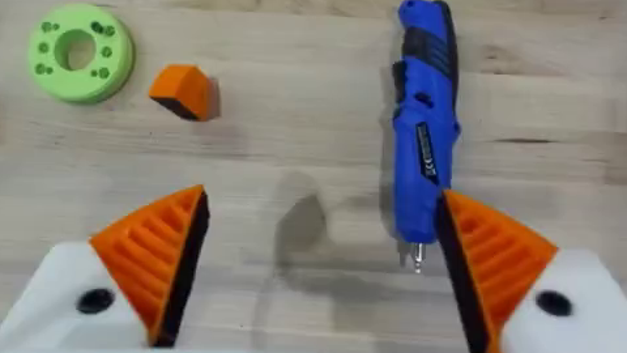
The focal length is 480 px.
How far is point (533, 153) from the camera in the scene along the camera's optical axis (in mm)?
417

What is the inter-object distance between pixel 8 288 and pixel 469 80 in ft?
1.48

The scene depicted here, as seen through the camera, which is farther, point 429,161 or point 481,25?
point 481,25

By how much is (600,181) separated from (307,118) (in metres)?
0.26

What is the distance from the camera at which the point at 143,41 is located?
0.44 metres

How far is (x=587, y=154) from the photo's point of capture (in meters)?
0.42

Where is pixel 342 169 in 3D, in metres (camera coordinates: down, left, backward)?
(-0.006, -0.026, -0.422)

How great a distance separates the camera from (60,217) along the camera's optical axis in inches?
16.85

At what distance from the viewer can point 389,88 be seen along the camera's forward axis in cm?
42.7

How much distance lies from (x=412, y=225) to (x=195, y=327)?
0.678 feet

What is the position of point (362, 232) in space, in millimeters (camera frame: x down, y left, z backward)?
(48, -43, -417)

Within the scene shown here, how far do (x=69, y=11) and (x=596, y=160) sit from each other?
0.48 metres

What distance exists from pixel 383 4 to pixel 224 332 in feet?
1.06

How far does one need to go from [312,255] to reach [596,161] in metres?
0.26

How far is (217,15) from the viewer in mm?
438

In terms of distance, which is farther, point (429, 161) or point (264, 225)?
point (264, 225)

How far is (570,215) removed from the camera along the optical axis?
0.41 metres

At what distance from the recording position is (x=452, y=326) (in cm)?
40.8

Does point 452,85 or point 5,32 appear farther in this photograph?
point 5,32

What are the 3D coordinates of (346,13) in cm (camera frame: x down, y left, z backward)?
(-14.8, -3.0, -43.3)

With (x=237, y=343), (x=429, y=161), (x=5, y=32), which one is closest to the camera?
(x=429, y=161)

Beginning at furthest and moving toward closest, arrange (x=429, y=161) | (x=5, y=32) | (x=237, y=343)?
(x=5, y=32), (x=237, y=343), (x=429, y=161)

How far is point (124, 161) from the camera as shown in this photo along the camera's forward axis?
1.410 feet
